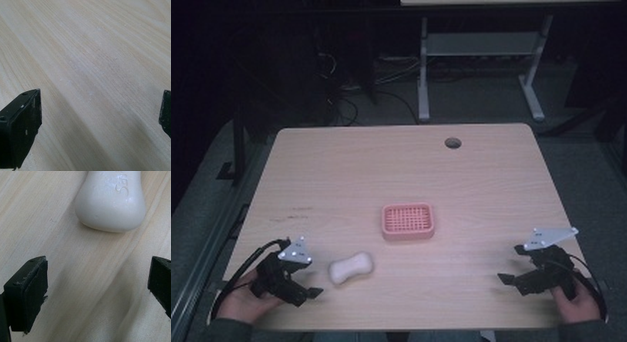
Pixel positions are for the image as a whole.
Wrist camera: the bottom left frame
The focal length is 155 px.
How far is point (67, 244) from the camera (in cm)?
12.9
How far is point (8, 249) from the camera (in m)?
0.13
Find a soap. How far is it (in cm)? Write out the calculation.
Position in the image: (111, 201)
Edges: (75, 202), (144, 202)
Size in the image = 144 - 75 = 69 px
Physical size: about 5.0 cm
Distance from the camera = focal length * physical size / size in the image = 155 * 5.0 / 69 = 11.2 cm
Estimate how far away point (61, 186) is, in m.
0.14
